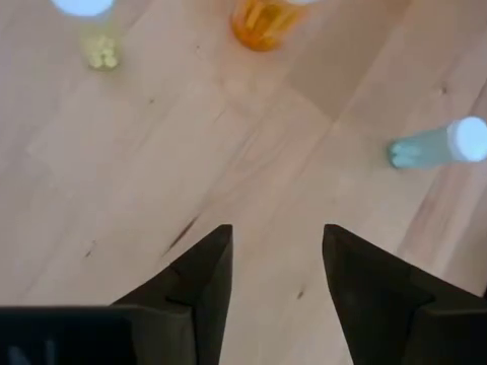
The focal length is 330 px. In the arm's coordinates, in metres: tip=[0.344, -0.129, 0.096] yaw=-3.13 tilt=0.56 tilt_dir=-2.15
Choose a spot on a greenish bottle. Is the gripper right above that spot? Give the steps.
Greenish bottle: pixel (440, 145)
Going straight down, the gripper lands at: (208, 233)
Offset right in the picture ≈ 0.131 m
Offset up in the picture ≈ 0.052 m
Picture right, in the arm's axes = (cos(yaw), sin(yaw)) = (cos(-3.13), sin(-3.13)) = (-1.000, -0.012)
Picture up, in the arm's axes = (-sin(yaw), cos(yaw)) = (0.012, -1.000)
Move = offset right * picture right + offset up * picture up = 0.131 * (-1.000, -0.012) + 0.052 * (0.012, -1.000) = (-0.130, -0.054) m
Target = tip + move = (0.344, -0.129) + (-0.130, -0.054) = (0.214, -0.183) m
Length of the move = sqrt((-0.130)^2 + (-0.054)^2) = 0.141 m
Lined up (within 0.02 m)? 0.141 >= 0.02, so no
